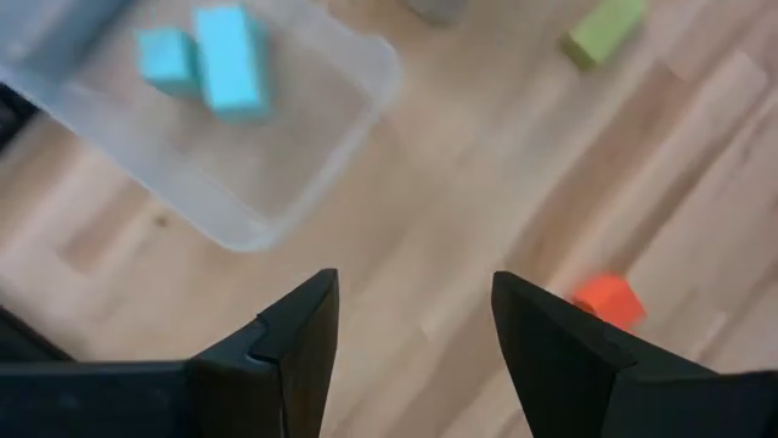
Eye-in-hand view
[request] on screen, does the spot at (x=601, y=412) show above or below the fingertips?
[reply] below
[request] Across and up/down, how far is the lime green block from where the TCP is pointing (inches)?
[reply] right 5.5 inches / up 3.5 inches
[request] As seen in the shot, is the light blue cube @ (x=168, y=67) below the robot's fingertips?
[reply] no
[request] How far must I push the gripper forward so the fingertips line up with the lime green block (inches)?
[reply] approximately 8.5 inches
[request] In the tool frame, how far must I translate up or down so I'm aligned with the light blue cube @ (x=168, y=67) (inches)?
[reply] up 2.5 inches
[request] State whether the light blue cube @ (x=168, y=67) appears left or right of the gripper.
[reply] left
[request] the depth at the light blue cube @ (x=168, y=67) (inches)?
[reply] approximately 9.4 inches
